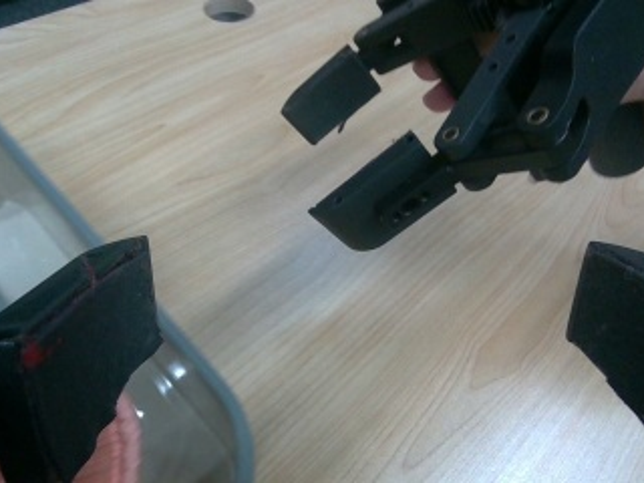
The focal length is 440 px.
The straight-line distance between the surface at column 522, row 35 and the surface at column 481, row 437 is 20 cm.
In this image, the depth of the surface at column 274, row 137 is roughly 34 cm.
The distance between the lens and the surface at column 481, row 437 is 23 cm.
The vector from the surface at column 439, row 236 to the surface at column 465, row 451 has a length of 14 cm.
